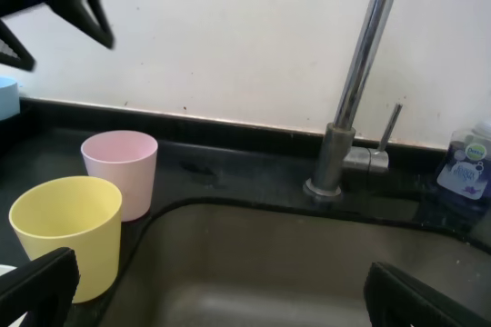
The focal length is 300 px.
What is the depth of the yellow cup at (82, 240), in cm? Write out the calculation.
True size ≈ 10.1 cm
Endpoints: (51, 181), (108, 287)
Size in pixels = √((108 − 51)² + (287 − 181)²) = 120 px
Depth = focal length × true size / size in pixels = 300 × 10.1 / 120 = 25.2 cm
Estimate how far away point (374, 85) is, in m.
0.455
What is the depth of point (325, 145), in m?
0.395
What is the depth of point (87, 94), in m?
0.499
